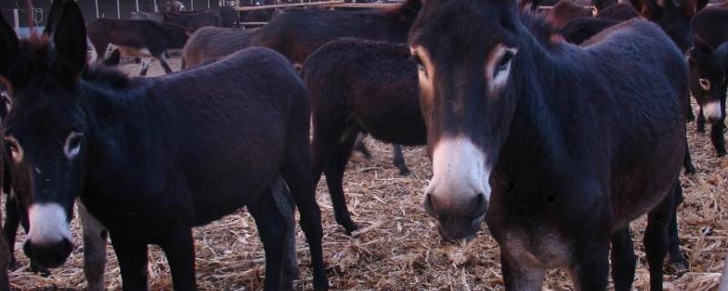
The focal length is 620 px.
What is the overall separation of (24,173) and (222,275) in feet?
6.64

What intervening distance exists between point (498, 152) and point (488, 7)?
1.38ft

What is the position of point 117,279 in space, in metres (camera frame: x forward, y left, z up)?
(3.99, 1.58, -0.86)

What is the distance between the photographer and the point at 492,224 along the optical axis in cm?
235

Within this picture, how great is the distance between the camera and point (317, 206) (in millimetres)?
4008

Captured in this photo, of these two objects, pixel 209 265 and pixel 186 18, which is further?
pixel 186 18

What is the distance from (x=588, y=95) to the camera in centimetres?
227

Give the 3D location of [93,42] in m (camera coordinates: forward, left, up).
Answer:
(14.80, 6.45, 2.46)

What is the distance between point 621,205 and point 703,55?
16.0 ft

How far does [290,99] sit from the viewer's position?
3775mm

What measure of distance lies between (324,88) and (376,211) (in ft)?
3.91

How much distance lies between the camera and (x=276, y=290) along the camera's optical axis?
12.2 feet

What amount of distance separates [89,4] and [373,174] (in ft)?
68.6

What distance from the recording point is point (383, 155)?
7367mm

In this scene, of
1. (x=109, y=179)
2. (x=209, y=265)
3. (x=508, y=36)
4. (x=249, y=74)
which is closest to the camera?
(x=508, y=36)

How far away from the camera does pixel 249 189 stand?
325cm

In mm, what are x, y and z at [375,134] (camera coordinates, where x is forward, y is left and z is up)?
(4938, -90, 90)

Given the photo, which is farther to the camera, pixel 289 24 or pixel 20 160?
pixel 289 24

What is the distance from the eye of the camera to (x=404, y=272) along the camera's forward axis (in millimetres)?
4043

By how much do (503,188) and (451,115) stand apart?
63 cm

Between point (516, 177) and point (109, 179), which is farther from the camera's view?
point (109, 179)

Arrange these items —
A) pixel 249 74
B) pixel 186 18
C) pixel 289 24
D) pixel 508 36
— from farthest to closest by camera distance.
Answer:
pixel 186 18
pixel 289 24
pixel 249 74
pixel 508 36

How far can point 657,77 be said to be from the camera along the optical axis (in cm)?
287
